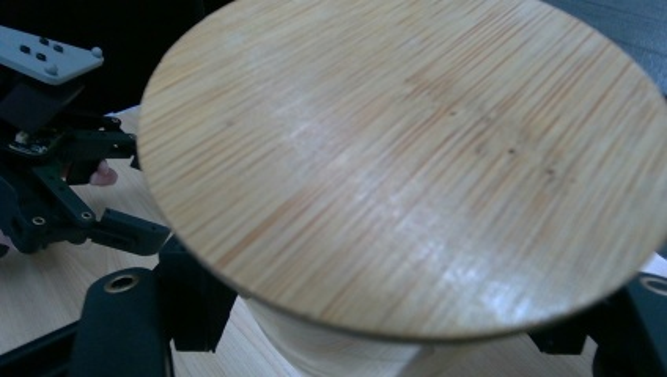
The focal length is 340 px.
The estimated depth of the surface at (58, 267) from the camera is 27.6 centimetres.
In the real scene, the surface at (16, 109) and the surface at (79, 24) are separated by 91.5 centimetres, point to point.
Measured from the camera, the surface at (25, 215) is 16.8 centimetres away.
